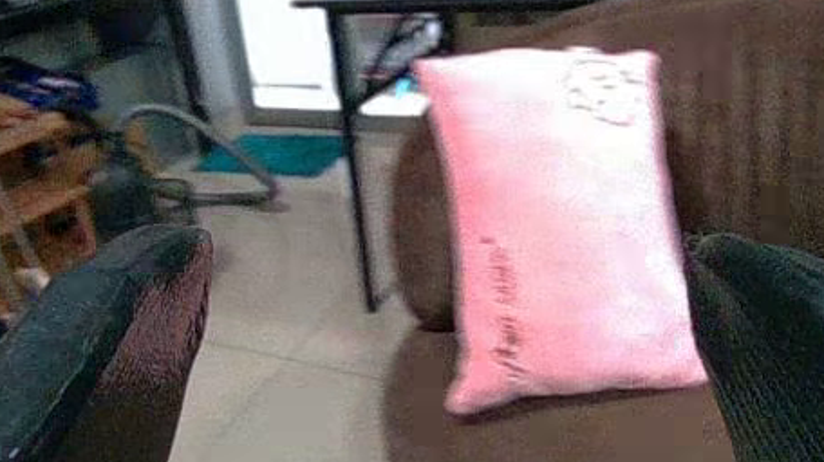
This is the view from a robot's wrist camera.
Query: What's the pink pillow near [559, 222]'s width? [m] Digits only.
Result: 0.235
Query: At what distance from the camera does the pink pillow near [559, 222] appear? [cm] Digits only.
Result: 73.9
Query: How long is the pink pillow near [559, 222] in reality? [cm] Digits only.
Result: 36.8
